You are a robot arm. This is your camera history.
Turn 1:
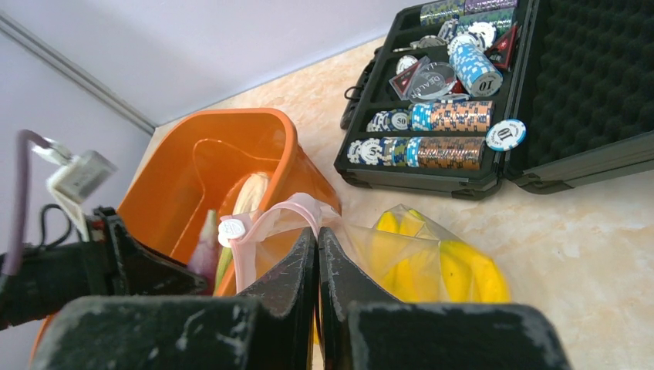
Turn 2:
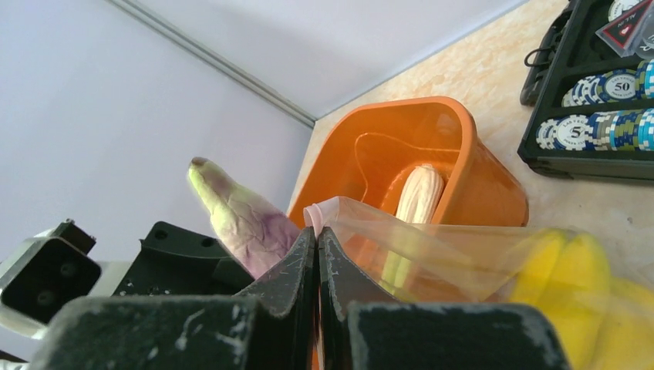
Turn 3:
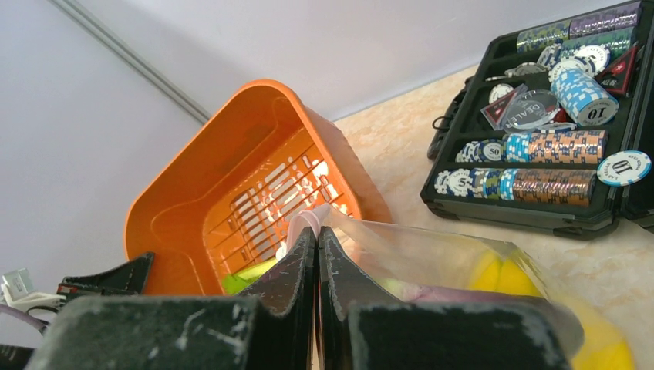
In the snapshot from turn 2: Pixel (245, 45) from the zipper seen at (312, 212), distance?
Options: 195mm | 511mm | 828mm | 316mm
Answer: 828mm
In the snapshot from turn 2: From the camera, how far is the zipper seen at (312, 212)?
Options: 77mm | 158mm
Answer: 158mm
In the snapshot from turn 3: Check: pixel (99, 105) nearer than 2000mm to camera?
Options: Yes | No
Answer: Yes
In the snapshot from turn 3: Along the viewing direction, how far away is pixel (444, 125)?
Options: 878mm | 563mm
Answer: 563mm
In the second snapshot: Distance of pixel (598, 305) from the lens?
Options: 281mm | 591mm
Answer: 281mm
